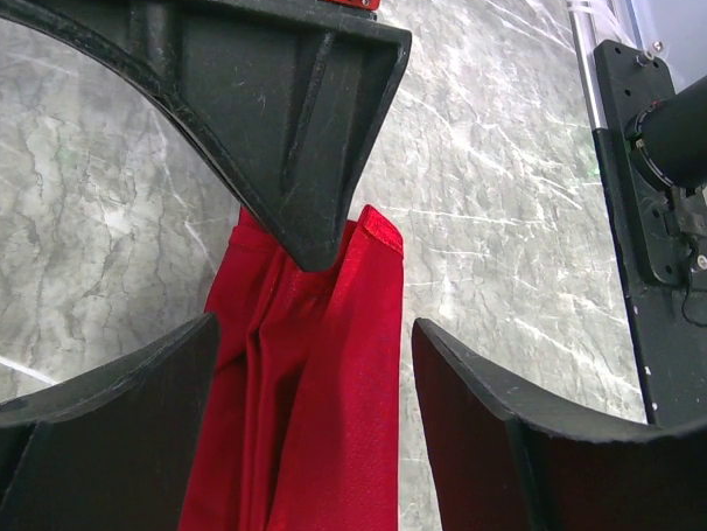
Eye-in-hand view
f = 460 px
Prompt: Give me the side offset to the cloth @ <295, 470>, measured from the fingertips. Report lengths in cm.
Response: left 0.8

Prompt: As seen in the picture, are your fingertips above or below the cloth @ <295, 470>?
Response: above

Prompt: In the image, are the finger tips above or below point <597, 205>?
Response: below

